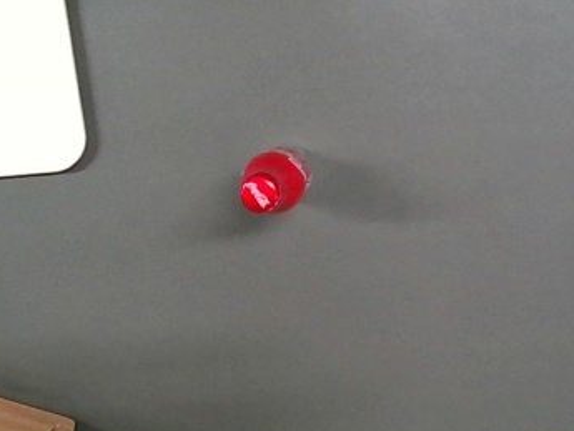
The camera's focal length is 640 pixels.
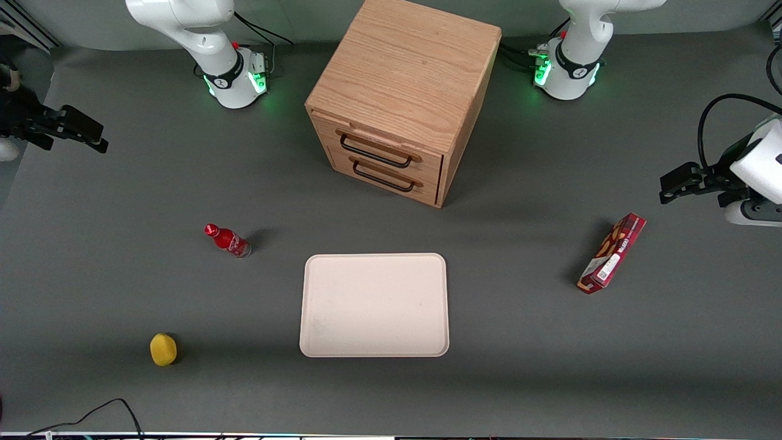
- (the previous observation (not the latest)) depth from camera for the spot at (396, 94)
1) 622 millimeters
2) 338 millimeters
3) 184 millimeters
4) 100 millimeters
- 1) 622 millimeters
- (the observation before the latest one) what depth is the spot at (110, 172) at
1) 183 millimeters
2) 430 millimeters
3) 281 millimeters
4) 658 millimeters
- 4) 658 millimeters
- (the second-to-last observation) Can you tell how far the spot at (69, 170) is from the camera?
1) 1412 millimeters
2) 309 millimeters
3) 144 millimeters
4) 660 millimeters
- 4) 660 millimeters
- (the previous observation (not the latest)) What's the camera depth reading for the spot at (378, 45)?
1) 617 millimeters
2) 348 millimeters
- 1) 617 millimeters
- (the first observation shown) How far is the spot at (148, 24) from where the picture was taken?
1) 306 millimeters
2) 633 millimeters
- 2) 633 millimeters
